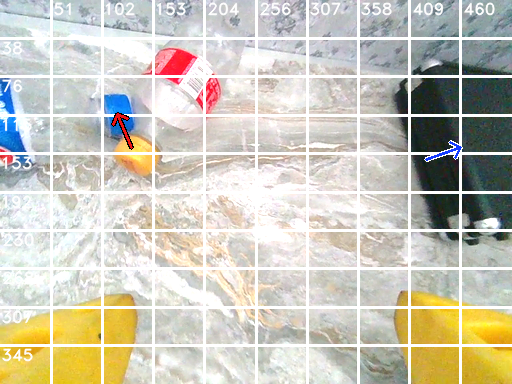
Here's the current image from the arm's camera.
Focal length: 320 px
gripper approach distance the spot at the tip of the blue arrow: 252 millimeters
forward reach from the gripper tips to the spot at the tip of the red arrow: 165 millimeters
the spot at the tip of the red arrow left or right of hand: left
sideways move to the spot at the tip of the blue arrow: 209 millimeters to the right
